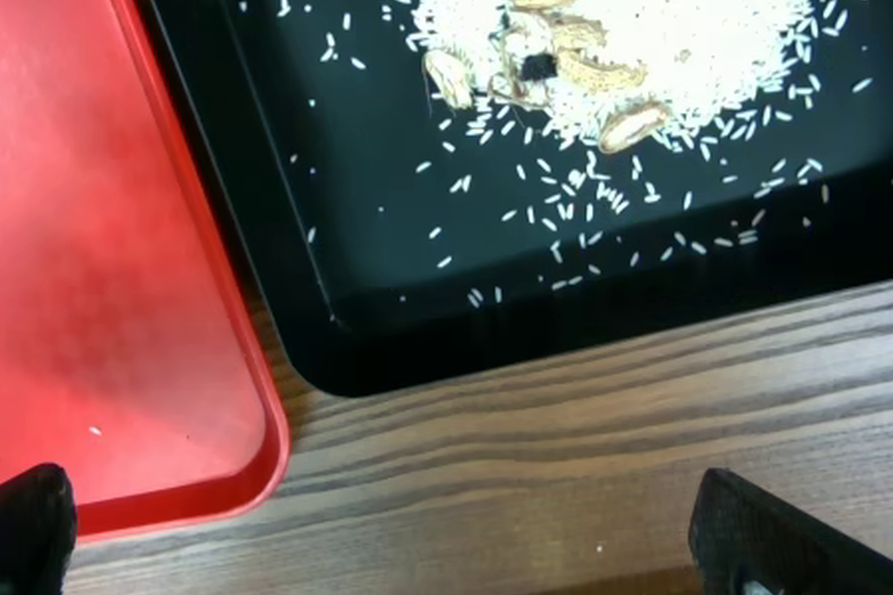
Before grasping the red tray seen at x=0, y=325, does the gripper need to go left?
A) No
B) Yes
B
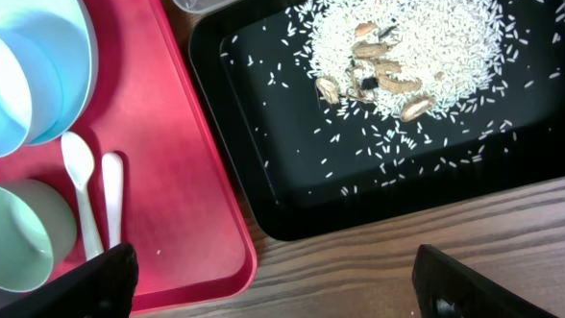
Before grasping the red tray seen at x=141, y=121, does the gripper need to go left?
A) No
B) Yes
B
